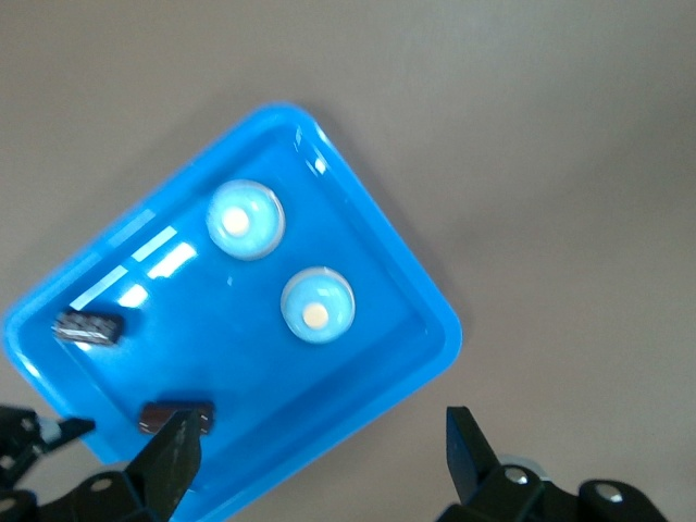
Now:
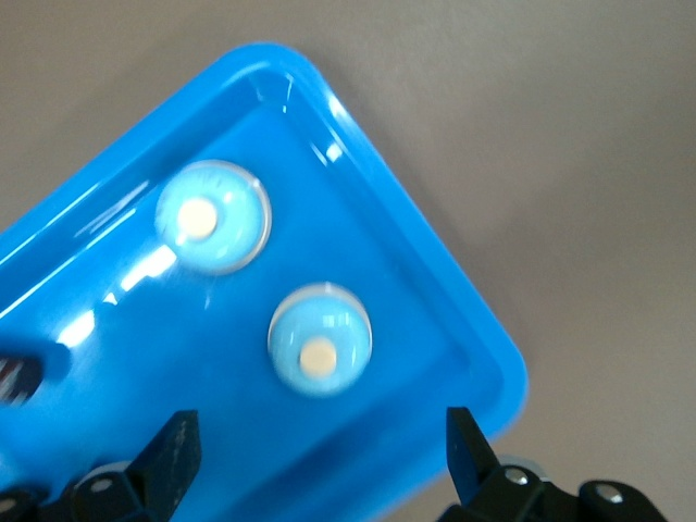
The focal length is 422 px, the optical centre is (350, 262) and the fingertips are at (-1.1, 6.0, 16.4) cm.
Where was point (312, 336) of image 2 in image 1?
[311, 302]
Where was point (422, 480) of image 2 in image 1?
[389, 407]
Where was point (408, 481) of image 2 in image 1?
[378, 406]
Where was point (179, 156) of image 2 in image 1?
[221, 177]
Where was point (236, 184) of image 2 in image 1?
[260, 197]
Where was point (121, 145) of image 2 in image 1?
[184, 172]
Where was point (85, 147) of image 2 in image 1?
[155, 171]
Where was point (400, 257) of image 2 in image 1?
[374, 248]
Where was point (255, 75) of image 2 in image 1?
[272, 125]
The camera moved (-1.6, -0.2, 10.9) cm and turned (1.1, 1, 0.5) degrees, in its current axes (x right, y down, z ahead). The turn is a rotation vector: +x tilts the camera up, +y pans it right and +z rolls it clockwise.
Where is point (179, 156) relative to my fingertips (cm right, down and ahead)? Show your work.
Same point in image 1: (221, 177)
Lens distortion: small
Without the rotation = (221, 177) rotated by (-1.1, -1, -0.5) degrees = (213, 186)
Disparity in x = 213 - 179 = 34 px
Pixels from centre = 213 - 350 = -137 px
Depth = (focal length · move right - pixels from centre · move ahead) / disparity = (422 · (-1.6) - (-137) · 10.9) / 34 = (-675.2 - (-1493.3)) / 34 = 818.1 / 34 = 24.1 cm
Right of the camera = (x - centre x) · depth / focal length = (179 - 350) · 24.1 / 422 = -9.8 cm
Down from the camera = (y - centre y) · depth / focal length = (156 - 262) · 24.1 / 422 = -6.1 cm
From the fingertips = (right, down, depth) - fingertips = (-9.8, -6.1, 24.1) - (-1.1, 6.0, 16.4) = (-8.7, -12.1, 7.7) cm
Would closing now pinch that exact spot? no
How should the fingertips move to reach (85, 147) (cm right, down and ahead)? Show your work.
Same point in image 1: (155, 171)
Lens distortion: small
Without the rotation = (155, 171) rotated by (-1.1, -1, -0.5) degrees = (146, 180)
Disparity in x = 146 - 85 = 61 px
Pixels from centre = 146 - 350 = -204 px
Depth = (focal length · move right - pixels from centre · move ahead) / disparity = (422 · (-1.6) - (-204) · 10.9) / 61 = (-675.2 - (-2223.6)) / 61 = 1548.4 / 61 = 25.4 cm
Right of the camera ≈ -16.1 cm
Down from the camera ≈ -7.1 cm
From the fingertips = (right, down, depth) - fingertips = (-16.1, -7.1, 25.4) - (-1.1, 6.0, 16.4) = (-15.0, -13.1, 9.0) cm
Would closing now pinch that exact spot? no
